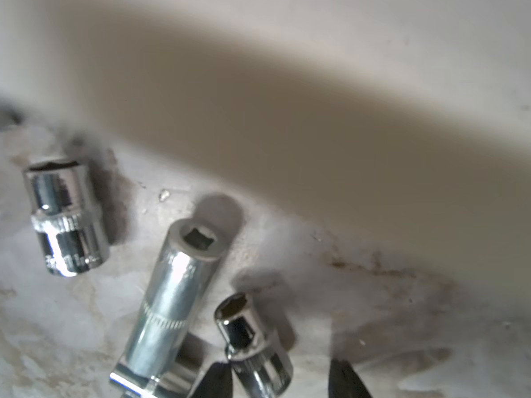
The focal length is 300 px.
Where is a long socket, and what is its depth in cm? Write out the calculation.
Location: (194, 249)
Edges: (147, 287), (196, 310)
Size in the image = sqrt((196 - 147)^2 + (310 - 287)^2) = 54 px
Actual size: about 1.5 cm
Distance from the camera = focal length * actual size / size in the image = 300 * 1.5 / 54 = 8.3 cm
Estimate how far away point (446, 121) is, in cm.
7.2
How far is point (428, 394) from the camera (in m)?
0.10
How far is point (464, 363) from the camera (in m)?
0.09
